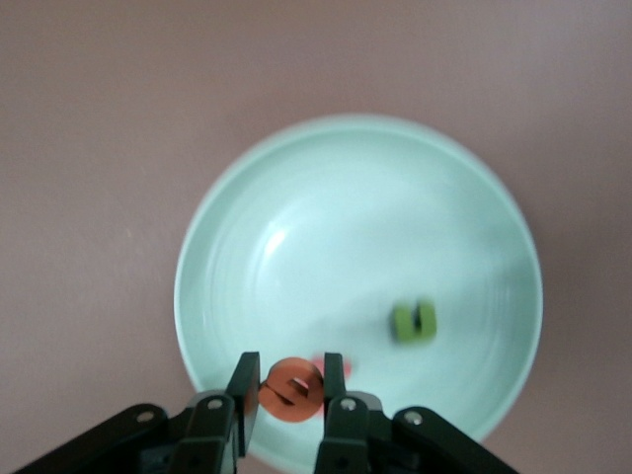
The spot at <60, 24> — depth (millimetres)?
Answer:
235 millimetres
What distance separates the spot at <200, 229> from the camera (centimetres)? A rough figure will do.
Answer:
21 centimetres
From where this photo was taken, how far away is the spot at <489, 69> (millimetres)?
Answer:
221 millimetres
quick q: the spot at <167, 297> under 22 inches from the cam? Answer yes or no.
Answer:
yes
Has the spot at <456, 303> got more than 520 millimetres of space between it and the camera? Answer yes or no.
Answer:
no
